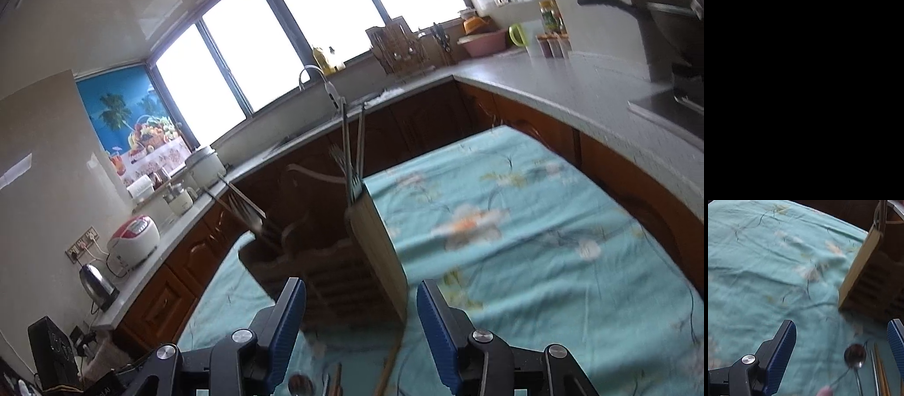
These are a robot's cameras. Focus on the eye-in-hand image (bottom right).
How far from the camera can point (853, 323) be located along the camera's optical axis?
32.8cm

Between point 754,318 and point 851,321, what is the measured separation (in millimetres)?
168

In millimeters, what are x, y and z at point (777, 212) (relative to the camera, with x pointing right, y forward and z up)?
(-91, 503, 240)

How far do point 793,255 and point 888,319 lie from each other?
0.24 m

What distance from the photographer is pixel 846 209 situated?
42.56 inches

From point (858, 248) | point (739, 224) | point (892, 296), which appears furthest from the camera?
point (858, 248)

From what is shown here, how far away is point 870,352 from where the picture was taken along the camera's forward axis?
0.30 m

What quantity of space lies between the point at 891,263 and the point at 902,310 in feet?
0.35

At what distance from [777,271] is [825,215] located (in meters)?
0.38

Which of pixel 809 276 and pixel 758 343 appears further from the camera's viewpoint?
pixel 809 276

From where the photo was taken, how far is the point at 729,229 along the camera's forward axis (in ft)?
1.25

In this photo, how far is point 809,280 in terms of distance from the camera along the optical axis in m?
0.36

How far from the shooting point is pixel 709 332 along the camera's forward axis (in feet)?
0.74

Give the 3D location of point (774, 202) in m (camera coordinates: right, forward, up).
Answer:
(-0.112, 0.553, 0.304)

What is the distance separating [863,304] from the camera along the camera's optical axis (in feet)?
1.07

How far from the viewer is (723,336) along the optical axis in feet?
0.76

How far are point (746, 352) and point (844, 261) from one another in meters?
0.32

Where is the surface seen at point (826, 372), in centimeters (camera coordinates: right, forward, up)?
(2.5, 24.9, -10.4)

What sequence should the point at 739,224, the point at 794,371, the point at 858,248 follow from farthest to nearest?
the point at 858,248
the point at 739,224
the point at 794,371

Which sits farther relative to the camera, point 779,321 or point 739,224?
point 739,224

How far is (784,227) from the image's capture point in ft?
1.51

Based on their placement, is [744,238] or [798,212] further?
[798,212]

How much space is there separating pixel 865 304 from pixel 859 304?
0.01 m
